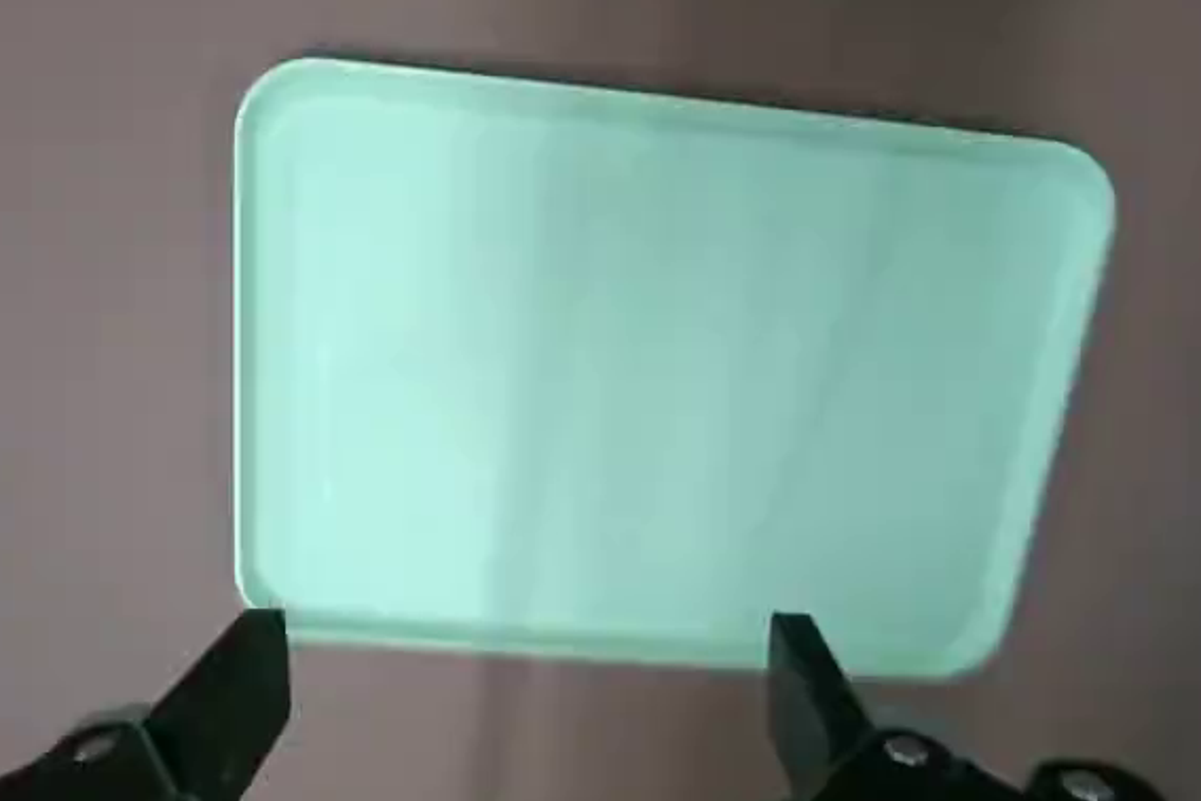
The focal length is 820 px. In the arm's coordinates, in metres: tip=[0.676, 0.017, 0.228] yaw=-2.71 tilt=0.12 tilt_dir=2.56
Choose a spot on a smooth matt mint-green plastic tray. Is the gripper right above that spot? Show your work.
Smooth matt mint-green plastic tray: at (618, 377)
Spot straight below the gripper: (534, 355)
Gap right in the image ≈ 0.039 m
Gap up in the image ≈ -0.011 m
Image right, in the arm's axes = (cos(yaw), sin(yaw)) = (cos(-2.71), sin(-2.71)) = (-0.908, -0.418)
Image up, in the arm's axes = (-sin(yaw), cos(yaw)) = (0.418, -0.908)
Move = gap right × image right + gap up × image up = 0.039 × (-0.908, -0.418) + (-0.011) × (0.418, -0.908) = (-0.040, -0.006) m
Goal = tip + move = (0.676, 0.017) + (-0.040, -0.006) = (0.636, 0.011) m
Distance to move = √((-0.040)² + (-0.006)²) = 0.040 m
Lined up (within 0.02 m)? 0.040 ≥ 0.02, so no
